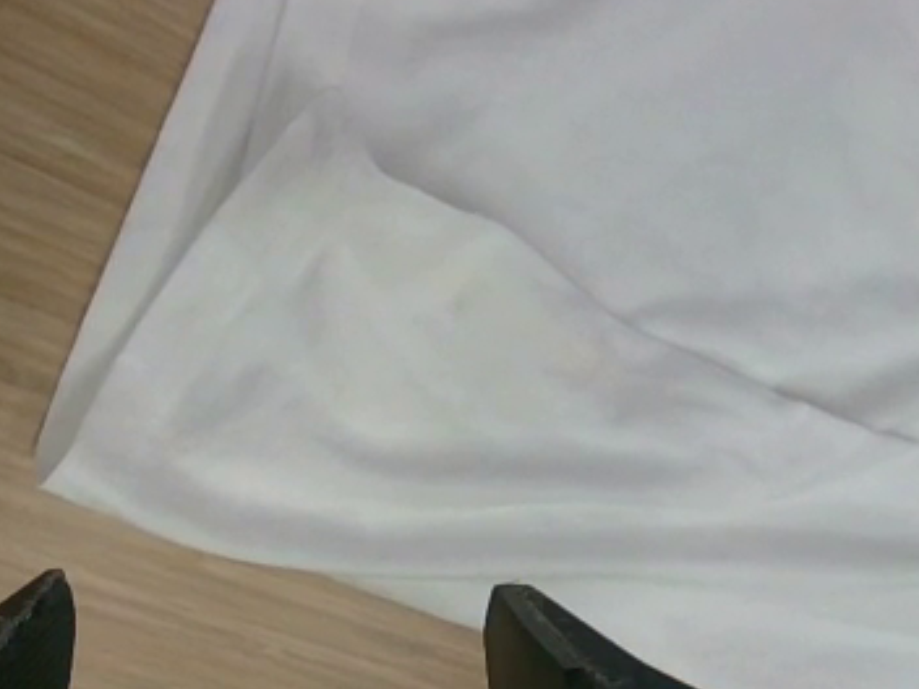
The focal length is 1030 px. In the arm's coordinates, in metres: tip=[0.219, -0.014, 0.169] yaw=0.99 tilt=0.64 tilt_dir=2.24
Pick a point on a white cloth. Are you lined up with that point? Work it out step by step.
White cloth: at (729, 335)
Spot straight below the gripper: (172, 397)
Error right in the image ~ 0.183 m
Error up in the image ~ 0.010 m
Image right, in the arm's axes = (cos(yaw), sin(yaw)) = (cos(0.99), sin(0.99)) = (0.549, 0.836)
Image up, in the arm's axes = (-sin(yaw), cos(yaw)) = (-0.836, 0.549)
Move = error right * image right + error up * image up = 0.183 * (0.549, 0.836) + 0.010 * (-0.836, 0.549) = (0.092, 0.158) m
Goal = tip + move = (0.219, -0.014) + (0.092, 0.158) = (0.311, 0.144) m
Length of the move = sqrt(0.092**2 + 0.158**2) = 0.183 m
Lined up (within 0.02 m)? 0.183 >= 0.02, so no
